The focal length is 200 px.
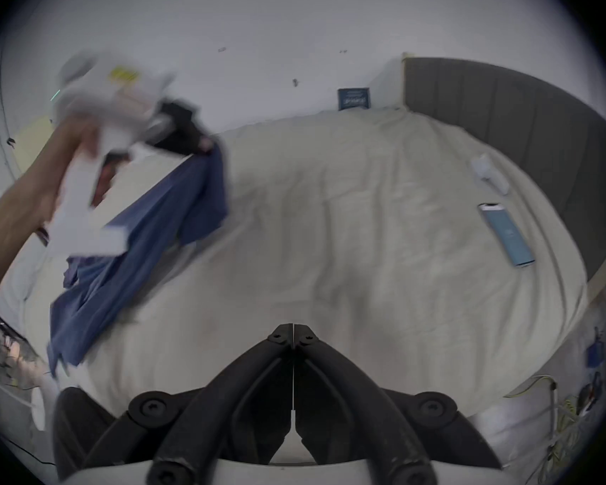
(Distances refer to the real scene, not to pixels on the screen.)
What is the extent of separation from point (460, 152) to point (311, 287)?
533 millimetres

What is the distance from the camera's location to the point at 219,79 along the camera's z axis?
2.514 feet

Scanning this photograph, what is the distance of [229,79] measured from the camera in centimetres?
77.3

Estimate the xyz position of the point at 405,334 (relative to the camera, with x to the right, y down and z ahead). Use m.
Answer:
(0.106, 0.094, 0.178)

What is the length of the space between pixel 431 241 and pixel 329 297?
16.6 cm

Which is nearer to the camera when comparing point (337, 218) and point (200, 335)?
point (200, 335)

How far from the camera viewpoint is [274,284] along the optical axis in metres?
0.238

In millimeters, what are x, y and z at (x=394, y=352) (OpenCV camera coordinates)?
(91, 108, 168)

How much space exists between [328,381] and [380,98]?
125.6cm

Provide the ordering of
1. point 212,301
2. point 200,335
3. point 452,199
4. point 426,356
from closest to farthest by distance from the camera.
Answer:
1. point 426,356
2. point 200,335
3. point 212,301
4. point 452,199

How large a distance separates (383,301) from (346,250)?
0.272ft

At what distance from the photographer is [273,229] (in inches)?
11.89

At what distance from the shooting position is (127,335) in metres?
0.196

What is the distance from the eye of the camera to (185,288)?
0.805ft

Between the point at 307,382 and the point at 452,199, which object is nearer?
the point at 307,382

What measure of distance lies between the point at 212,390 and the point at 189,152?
278 millimetres

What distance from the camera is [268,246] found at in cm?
28.1

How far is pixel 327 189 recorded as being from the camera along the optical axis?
35.3cm

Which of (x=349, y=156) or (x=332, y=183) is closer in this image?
(x=332, y=183)

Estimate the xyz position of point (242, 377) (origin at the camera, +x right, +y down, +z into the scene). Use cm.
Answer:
(-2.1, 4.8, 5.9)

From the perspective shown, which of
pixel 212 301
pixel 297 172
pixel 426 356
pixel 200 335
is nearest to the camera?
pixel 426 356

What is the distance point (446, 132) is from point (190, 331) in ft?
2.647

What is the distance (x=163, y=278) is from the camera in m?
0.259
